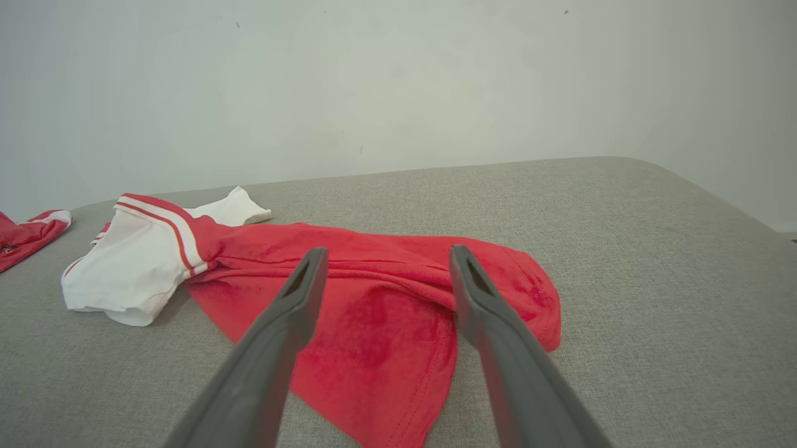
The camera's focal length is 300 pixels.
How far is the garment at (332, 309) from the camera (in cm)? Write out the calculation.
True size ≈ 12.5 cm
Edge pixels: (319, 412), (343, 230)
Apparent size = √((343 − 319)² + (412 − 230)²) = 184 px
Distance = focal length × true size / apparent size = 300 × 12.5 / 184 = 20.4 cm
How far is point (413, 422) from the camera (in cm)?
16.3
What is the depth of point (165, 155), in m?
0.670
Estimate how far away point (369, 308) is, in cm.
19.2
